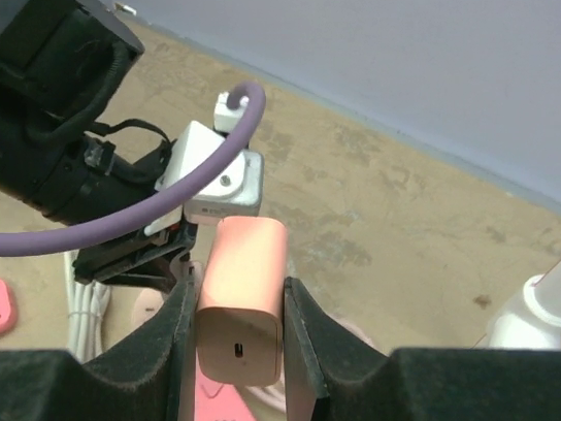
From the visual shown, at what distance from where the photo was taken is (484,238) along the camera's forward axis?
1.686 ft

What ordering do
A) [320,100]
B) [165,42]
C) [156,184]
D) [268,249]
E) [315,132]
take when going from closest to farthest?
1. [268,249]
2. [156,184]
3. [315,132]
4. [320,100]
5. [165,42]

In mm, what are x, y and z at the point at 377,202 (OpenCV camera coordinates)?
(113, -9, 537)

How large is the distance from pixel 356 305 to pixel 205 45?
487 millimetres

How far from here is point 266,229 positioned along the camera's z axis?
0.142 metres

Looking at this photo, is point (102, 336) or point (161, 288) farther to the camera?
point (102, 336)

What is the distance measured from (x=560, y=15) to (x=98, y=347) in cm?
54.0

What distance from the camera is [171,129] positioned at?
590mm

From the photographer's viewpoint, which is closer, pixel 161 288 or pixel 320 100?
pixel 161 288

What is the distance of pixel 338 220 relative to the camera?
519mm

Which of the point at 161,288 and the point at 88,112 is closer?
the point at 88,112

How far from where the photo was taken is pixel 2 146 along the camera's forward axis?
0.222 meters

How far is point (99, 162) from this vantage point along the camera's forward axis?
261mm

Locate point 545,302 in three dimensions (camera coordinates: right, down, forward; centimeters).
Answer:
(15.2, 5.3, 26.8)

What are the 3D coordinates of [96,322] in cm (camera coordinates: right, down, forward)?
(-17.5, 10.6, 41.3)

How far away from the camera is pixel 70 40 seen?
208 mm

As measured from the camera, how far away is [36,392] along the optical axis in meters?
0.031

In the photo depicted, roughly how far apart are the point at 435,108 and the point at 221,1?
0.348 m

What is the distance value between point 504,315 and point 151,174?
0.245 metres

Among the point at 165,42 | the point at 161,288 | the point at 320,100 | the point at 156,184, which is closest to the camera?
the point at 156,184

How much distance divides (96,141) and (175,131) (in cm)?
32.7

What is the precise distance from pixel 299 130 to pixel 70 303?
0.354 meters

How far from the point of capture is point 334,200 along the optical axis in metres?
0.535
